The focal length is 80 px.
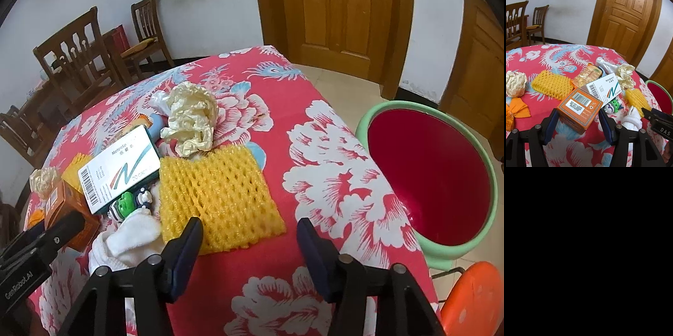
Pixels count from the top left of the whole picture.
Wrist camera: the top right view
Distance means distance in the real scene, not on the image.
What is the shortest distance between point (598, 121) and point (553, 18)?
1839 millimetres

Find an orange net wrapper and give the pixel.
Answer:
[509, 113]

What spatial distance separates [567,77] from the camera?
0.182 metres

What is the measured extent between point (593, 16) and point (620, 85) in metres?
1.329

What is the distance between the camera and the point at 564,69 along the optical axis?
215 millimetres

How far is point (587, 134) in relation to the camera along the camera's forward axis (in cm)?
12.0

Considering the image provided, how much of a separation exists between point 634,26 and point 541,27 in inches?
66.98

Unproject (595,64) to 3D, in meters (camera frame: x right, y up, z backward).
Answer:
(0.019, 0.061, -0.271)

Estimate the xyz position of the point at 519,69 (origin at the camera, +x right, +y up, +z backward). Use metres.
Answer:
(-0.198, 0.046, -0.175)

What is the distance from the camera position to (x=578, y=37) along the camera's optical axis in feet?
4.445

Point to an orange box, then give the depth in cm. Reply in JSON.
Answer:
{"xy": [580, 109], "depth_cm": 9.3}

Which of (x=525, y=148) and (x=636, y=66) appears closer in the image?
(x=525, y=148)

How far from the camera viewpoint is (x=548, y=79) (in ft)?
0.518

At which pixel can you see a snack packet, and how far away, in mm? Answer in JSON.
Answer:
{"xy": [588, 75], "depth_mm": 188}

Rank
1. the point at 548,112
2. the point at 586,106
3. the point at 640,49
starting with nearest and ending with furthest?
the point at 586,106 < the point at 548,112 < the point at 640,49

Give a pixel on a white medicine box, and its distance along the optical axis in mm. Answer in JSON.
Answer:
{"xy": [603, 87], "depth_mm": 157}

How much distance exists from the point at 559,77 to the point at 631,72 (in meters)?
0.175

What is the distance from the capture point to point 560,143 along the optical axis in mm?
97

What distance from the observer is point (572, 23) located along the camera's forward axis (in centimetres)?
120.1

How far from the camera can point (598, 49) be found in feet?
1.277

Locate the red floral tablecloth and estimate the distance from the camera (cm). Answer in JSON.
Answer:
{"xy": [540, 52], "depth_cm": 25.4}

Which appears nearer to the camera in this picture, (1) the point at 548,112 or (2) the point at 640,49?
(1) the point at 548,112
